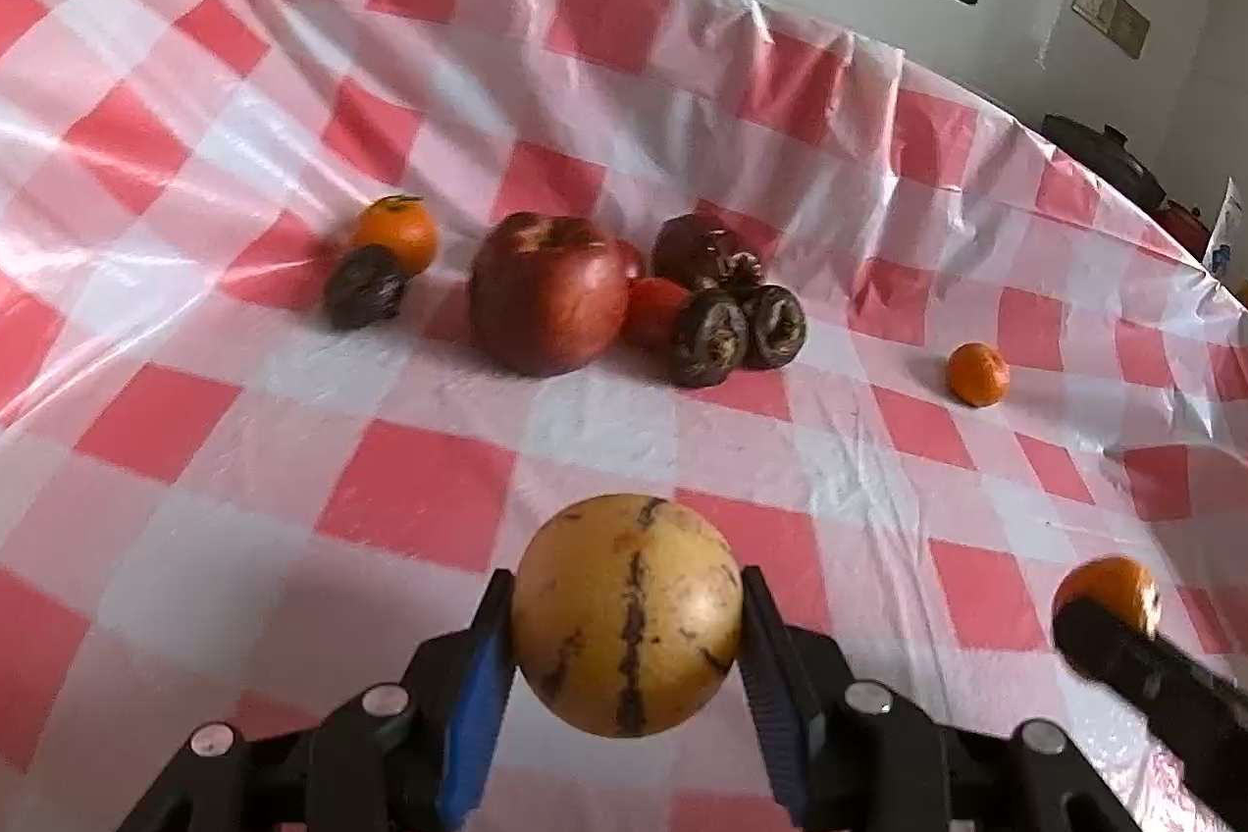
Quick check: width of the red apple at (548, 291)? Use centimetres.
6.4 cm
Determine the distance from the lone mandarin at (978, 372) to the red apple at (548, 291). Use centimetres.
26.3 cm
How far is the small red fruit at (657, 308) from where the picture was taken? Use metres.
0.270 m
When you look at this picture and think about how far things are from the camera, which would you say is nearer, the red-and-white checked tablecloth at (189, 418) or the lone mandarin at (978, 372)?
The red-and-white checked tablecloth
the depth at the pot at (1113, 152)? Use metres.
0.549 m
